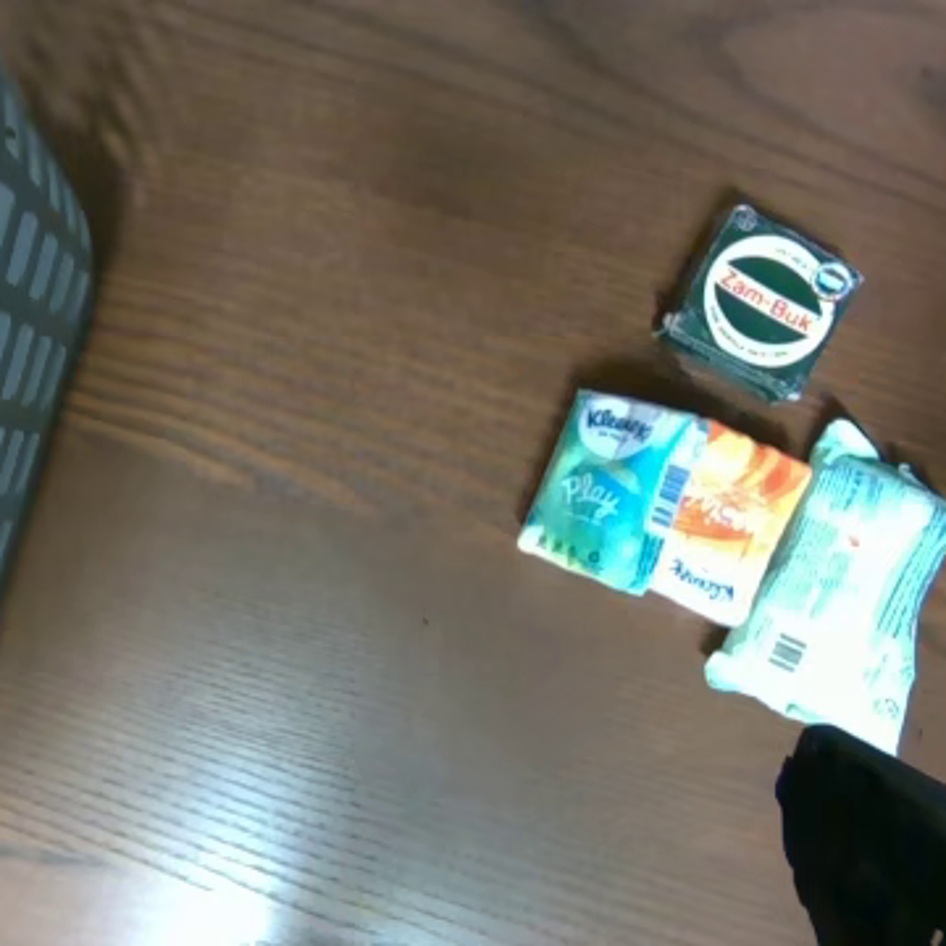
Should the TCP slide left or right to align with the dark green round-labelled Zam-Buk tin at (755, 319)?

right

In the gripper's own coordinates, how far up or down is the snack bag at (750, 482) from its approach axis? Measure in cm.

8.5 down

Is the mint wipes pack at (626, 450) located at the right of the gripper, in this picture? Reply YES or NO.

YES

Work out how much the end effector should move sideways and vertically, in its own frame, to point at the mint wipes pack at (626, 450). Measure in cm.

10.6 to the right, then 7.0 down

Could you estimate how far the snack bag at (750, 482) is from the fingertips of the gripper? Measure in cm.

30.3

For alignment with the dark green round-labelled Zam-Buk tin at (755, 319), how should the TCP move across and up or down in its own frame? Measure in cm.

16.6 to the right, then 2.7 down

